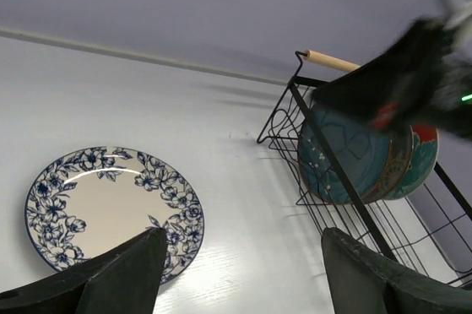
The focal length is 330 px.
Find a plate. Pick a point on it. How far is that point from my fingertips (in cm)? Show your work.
Where the fingertips would meet: at (242, 233), depth: about 14.9 cm
Plate: at (98, 196), depth: about 43.0 cm
Ahead = object depth - fingertip depth = 43.0 - 14.9 = 28.1 cm
Right of the fingertips: about -20.0 cm
Down from the fingertips: about -1.7 cm
Straight-line distance = sqrt(ahead^2 + right^2 + down^2) = sqrt(28.1^2 + (-20.0)^2 + (-1.7)^2) = 34.5 cm
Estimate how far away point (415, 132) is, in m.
0.593
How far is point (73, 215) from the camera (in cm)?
39.9
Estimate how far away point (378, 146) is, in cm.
55.2
